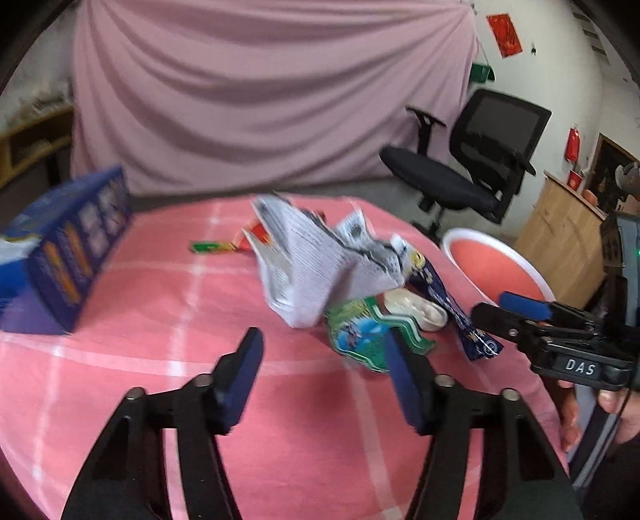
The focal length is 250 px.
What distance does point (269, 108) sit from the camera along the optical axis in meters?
0.80

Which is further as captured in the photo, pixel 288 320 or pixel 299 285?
pixel 288 320

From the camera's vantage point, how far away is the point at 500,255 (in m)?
0.44

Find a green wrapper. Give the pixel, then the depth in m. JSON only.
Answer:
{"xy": [360, 336], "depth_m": 0.161}

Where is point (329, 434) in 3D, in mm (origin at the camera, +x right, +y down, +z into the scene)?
(5, 87, 110)

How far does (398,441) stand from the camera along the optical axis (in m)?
0.11

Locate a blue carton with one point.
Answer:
(67, 256)

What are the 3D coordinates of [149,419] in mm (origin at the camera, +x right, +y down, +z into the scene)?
(-55, 48, 54)

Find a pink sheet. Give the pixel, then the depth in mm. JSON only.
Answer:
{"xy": [260, 92], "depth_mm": 743}

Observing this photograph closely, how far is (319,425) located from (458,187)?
757mm

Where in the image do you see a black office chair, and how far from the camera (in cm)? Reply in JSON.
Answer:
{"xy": [475, 168], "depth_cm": 89.8}

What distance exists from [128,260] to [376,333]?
23.2 cm

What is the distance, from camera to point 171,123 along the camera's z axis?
0.69 meters

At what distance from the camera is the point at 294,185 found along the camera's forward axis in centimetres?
104.8

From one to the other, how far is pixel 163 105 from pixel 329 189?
881 mm

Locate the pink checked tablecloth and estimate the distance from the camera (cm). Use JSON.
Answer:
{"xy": [303, 404], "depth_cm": 12.1}

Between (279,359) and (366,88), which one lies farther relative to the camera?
(366,88)

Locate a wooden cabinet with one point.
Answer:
(564, 236)

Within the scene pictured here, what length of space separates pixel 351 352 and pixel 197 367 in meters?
0.10

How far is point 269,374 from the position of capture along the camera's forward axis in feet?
0.43

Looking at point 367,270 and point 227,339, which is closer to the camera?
point 367,270

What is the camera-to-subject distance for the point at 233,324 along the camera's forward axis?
0.16m

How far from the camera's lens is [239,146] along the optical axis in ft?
2.82
